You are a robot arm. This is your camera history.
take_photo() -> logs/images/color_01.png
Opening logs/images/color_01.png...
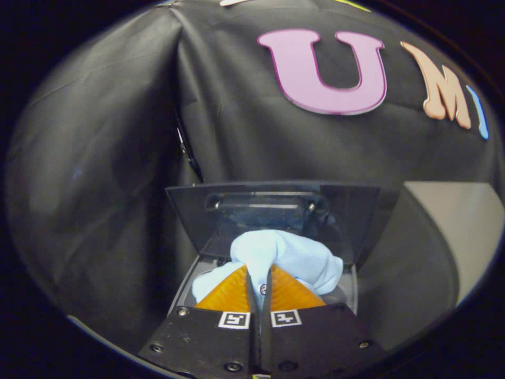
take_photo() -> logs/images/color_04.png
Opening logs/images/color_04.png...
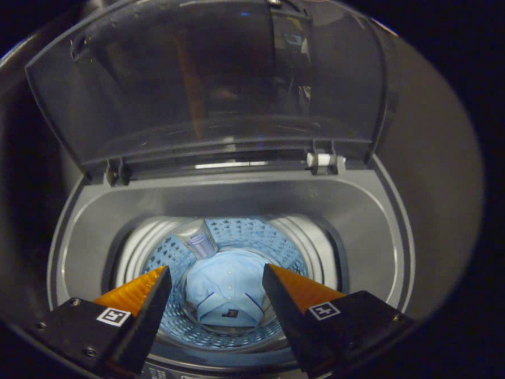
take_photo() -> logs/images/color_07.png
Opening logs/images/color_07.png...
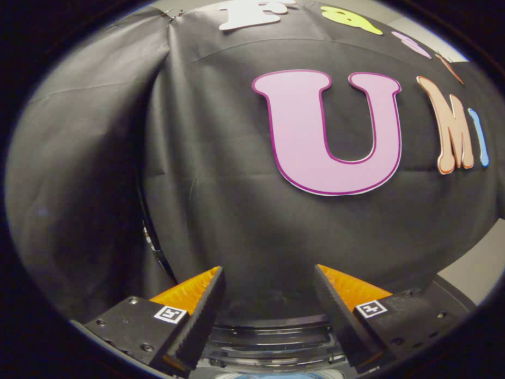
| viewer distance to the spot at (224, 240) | 36.6 cm |
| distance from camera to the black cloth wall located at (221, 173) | 34.6 cm |
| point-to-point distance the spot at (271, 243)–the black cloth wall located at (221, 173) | 19.2 cm |
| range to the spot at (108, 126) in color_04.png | 15.4 cm |
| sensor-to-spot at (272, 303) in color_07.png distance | 37.0 cm |
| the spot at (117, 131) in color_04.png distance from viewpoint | 16.3 cm |
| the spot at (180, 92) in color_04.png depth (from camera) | 14.3 cm |
